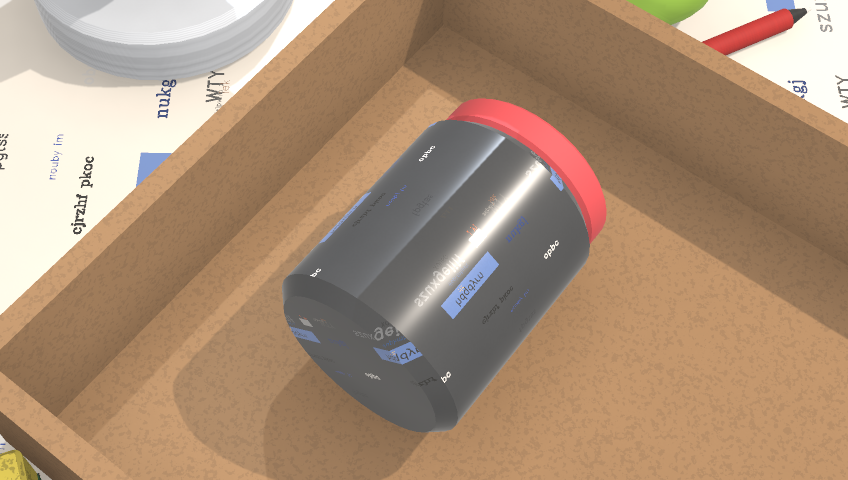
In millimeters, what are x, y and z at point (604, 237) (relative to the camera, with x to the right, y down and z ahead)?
(83, -1, 550)

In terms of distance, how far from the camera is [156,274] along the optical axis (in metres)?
0.505

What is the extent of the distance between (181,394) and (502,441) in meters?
0.137

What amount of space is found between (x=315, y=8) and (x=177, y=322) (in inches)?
7.48

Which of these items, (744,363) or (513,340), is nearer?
(513,340)

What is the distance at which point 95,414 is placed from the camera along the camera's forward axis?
502 mm

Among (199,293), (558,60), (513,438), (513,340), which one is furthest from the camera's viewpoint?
(558,60)

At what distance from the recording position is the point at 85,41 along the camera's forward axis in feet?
1.886

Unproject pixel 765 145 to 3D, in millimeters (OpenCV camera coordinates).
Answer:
(148, -41, 521)

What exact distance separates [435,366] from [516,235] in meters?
0.061

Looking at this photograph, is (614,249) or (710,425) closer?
(710,425)

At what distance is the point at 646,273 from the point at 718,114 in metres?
0.077

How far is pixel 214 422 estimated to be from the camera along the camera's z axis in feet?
1.645

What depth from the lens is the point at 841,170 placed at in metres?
0.502

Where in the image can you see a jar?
(446, 264)

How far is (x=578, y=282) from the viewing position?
21.16 inches

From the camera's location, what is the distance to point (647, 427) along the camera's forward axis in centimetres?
50.3

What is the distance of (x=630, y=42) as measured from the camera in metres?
0.529
